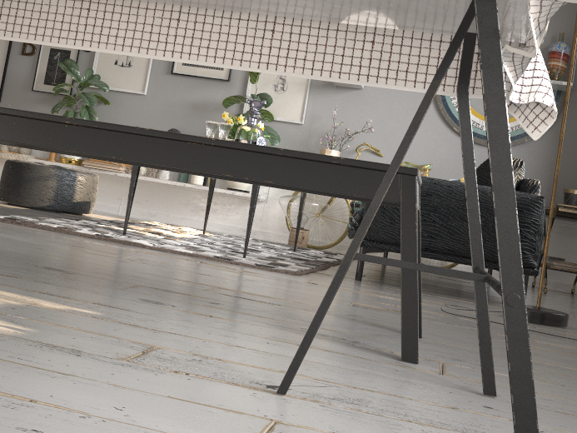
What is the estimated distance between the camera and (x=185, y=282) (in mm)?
2586

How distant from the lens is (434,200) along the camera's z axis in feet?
12.2

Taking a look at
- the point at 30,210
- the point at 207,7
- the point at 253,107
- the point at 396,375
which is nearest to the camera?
the point at 396,375

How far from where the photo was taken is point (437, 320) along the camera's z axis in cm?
269

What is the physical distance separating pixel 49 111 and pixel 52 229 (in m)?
3.68

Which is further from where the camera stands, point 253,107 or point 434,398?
point 253,107

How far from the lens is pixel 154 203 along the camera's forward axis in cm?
692

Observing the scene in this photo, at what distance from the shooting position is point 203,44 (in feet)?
5.62

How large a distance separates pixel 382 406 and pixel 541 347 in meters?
1.29

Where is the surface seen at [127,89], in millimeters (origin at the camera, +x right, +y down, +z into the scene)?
(-1536, -1213, 6985)

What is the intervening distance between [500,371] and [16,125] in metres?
1.42

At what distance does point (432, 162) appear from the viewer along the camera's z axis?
6430 mm

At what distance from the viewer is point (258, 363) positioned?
1473 millimetres

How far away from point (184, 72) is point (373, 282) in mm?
3692

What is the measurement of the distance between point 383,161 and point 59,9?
4.93 metres

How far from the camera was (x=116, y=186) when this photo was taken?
6999 millimetres

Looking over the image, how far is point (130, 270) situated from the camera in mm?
2689

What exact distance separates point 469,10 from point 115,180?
241 inches

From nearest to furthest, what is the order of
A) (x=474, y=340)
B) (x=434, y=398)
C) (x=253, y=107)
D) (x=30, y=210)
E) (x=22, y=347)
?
(x=22, y=347) → (x=434, y=398) → (x=474, y=340) → (x=253, y=107) → (x=30, y=210)

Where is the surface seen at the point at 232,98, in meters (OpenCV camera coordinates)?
(-0.50, -1.06, 6.58)

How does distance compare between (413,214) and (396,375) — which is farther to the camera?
(413,214)

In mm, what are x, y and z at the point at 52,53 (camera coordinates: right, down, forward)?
(-2320, -1596, 7149)

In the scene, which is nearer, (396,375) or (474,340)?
(396,375)
